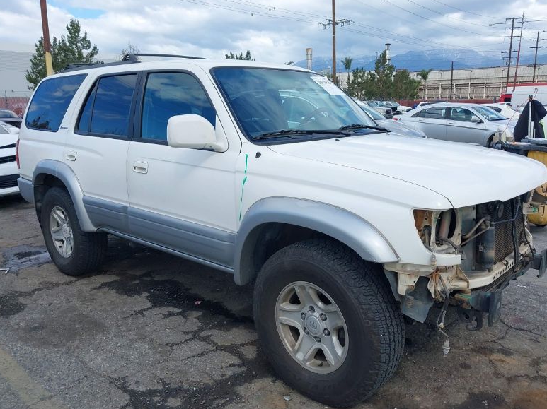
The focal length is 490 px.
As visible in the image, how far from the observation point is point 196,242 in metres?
3.44

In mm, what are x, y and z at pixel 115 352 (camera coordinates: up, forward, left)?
(-1045, 3463, 1109)

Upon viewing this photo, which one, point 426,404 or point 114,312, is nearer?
point 426,404

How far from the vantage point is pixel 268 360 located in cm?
322

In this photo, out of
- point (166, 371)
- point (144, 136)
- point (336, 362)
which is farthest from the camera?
point (144, 136)

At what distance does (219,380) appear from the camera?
3.09 metres

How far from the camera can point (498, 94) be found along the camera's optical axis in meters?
60.5

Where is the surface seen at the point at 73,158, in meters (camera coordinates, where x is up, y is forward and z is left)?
(0.42, 4.49, 1.82)

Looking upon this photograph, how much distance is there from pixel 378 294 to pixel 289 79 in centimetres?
205

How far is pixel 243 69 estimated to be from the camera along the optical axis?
368 centimetres

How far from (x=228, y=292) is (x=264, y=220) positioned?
6.03 ft

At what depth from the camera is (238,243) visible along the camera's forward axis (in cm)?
307

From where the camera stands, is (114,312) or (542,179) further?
(114,312)

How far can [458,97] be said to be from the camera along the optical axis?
62115 millimetres

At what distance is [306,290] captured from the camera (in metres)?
2.80

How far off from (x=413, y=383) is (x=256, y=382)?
3.20ft

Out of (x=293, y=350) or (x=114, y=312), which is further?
(x=114, y=312)

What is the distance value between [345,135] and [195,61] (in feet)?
4.07

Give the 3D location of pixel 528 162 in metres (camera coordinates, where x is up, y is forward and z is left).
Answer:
(0.27, 3.14, -1.65)

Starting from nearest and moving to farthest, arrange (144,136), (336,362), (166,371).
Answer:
(336,362)
(166,371)
(144,136)

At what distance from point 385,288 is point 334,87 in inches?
87.8

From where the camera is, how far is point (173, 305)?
14.0ft

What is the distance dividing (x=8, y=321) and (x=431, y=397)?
331 centimetres
